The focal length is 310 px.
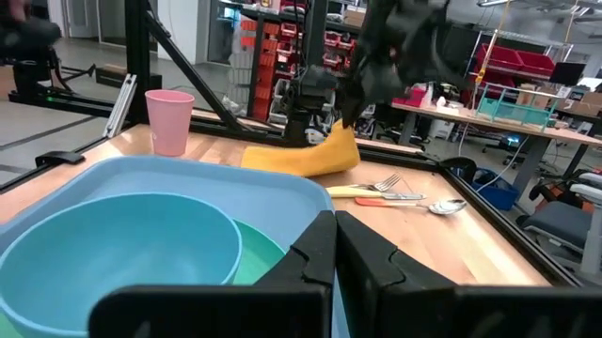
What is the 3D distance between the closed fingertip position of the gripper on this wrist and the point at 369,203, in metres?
0.44

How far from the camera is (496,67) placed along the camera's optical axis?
3523 millimetres

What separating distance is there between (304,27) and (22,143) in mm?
2615

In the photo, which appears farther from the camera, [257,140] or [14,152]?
[14,152]

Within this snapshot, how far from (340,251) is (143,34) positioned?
0.70 m

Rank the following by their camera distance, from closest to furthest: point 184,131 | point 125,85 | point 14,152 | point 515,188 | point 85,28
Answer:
point 184,131 → point 125,85 → point 14,152 → point 515,188 → point 85,28

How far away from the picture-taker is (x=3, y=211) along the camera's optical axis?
350 mm

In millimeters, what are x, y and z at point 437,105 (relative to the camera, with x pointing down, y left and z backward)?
(-539, -1103, -2476)

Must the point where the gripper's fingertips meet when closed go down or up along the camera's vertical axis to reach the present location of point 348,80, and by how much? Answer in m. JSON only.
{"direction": "up", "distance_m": 0.169}

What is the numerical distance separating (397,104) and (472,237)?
1915 millimetres

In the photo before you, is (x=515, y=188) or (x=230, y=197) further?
(x=515, y=188)

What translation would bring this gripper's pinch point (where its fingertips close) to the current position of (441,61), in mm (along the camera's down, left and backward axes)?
(-164, -174, -292)

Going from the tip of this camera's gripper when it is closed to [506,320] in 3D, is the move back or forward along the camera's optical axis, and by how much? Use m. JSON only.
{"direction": "back", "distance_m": 0.074}

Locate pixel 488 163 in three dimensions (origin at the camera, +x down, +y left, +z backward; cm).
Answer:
(-9.1, -213.2, -347.3)

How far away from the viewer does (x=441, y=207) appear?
21.54 inches

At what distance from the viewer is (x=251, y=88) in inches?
104.35

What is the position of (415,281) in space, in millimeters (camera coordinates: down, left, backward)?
(21, -21, -58)

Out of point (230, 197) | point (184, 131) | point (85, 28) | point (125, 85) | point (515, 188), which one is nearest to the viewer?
point (230, 197)

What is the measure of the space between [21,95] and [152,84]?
29.4 centimetres

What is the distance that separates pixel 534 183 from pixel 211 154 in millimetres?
3679

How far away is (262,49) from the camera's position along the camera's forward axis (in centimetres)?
250.3

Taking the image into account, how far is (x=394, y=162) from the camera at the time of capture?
2.452ft

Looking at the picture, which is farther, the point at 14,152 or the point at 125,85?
the point at 14,152

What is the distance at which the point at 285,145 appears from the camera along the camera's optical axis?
28.55 inches

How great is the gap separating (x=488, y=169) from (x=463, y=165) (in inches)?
120.02

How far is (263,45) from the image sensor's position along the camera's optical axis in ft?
8.17

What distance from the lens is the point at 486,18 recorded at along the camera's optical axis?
431.1 centimetres
